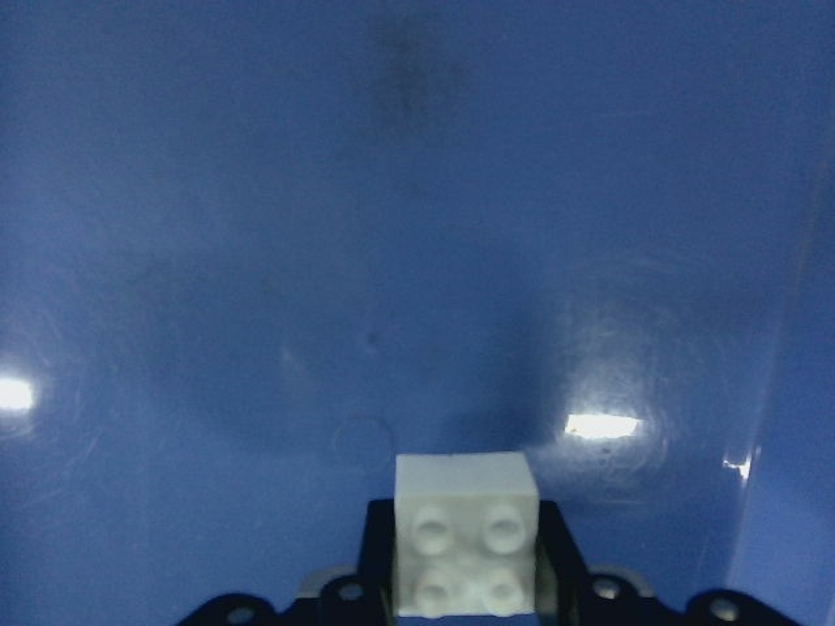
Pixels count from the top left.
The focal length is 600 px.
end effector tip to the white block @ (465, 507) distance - 29 millimetres
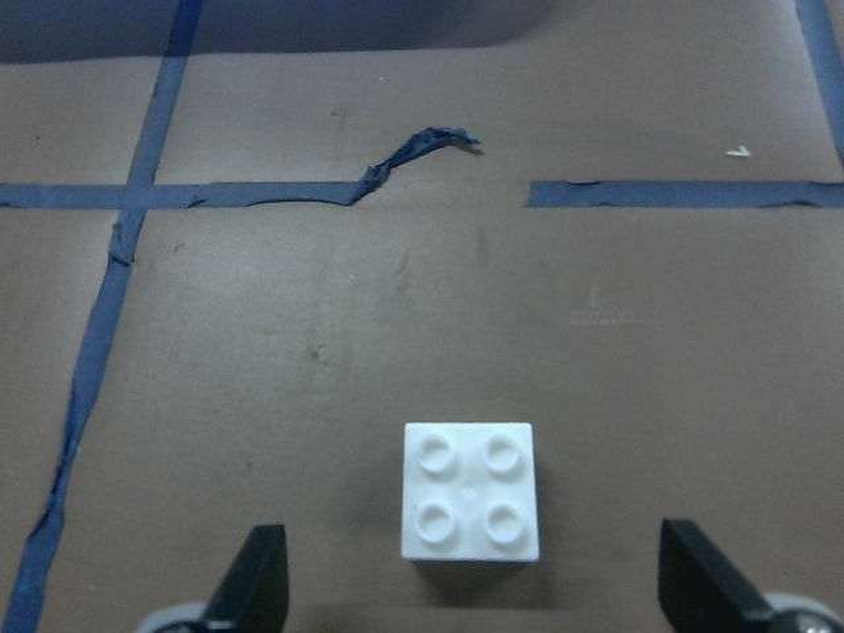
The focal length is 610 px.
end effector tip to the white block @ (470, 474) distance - 22 millimetres
